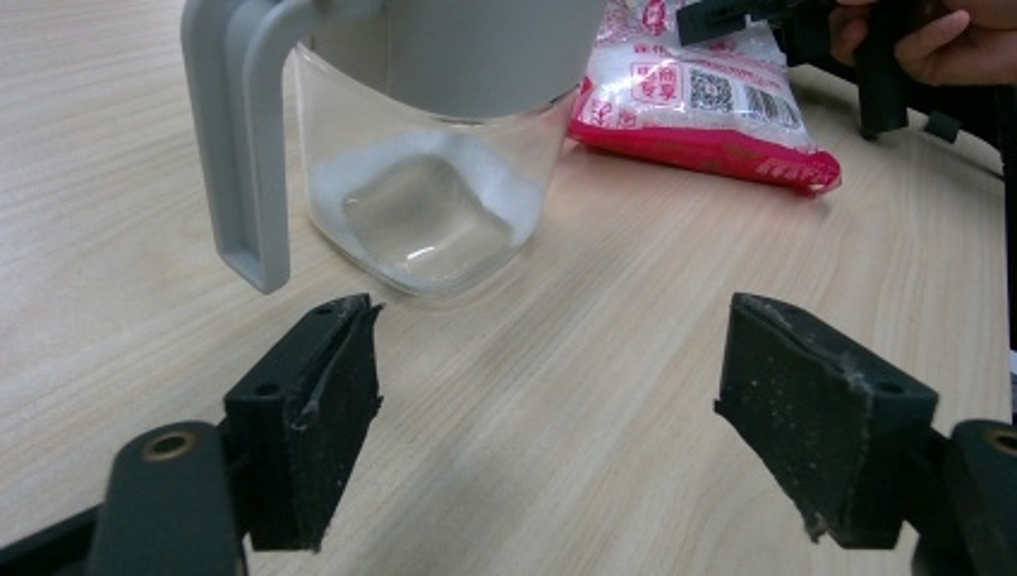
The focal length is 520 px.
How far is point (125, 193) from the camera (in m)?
0.177
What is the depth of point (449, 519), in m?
0.127
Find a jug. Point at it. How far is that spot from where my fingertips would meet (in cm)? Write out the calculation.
Where the fingertips would meet: pixel (552, 323), depth: about 11.4 cm
Jug: pixel (440, 78), depth: about 11.4 cm
Ahead = object depth - fingertip depth = 11.4 - 11.4 = 0.0 cm
Right of the fingertips: about -2.5 cm
Down from the fingertips: about -5.4 cm
Distance = sqrt(ahead^2 + right^2 + down^2) = sqrt(0.0^2 + (-2.5)^2 + (-5.4)^2) = 6.0 cm
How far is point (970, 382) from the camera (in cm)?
20.2
